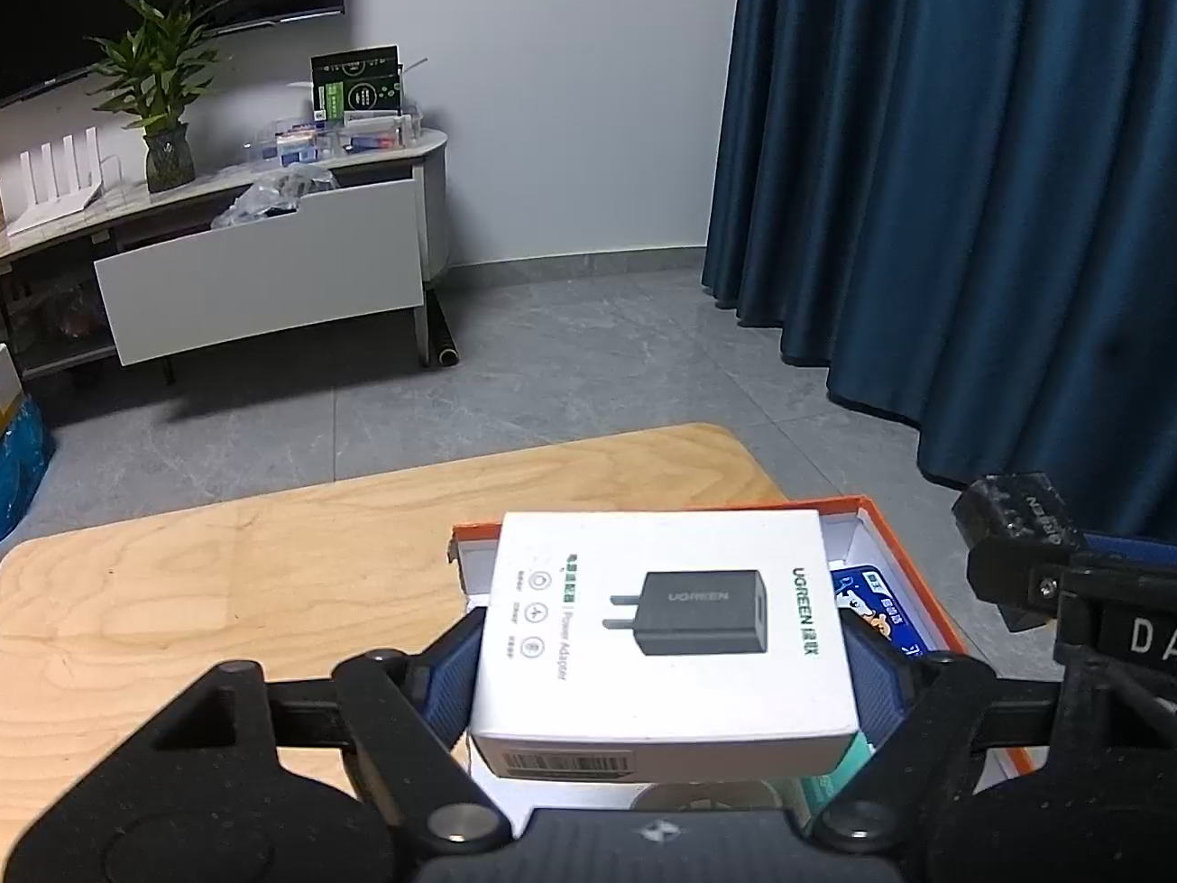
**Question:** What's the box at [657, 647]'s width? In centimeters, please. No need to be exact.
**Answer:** Approx. 7 centimeters

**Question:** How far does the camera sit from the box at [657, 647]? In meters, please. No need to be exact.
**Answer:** Approx. 0.13 meters

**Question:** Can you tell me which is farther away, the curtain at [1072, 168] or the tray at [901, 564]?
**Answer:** The curtain

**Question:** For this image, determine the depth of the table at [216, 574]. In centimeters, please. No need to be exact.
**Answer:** Approx. 34 centimeters

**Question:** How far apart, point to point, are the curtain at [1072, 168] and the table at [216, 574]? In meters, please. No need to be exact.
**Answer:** Approx. 1.09 meters

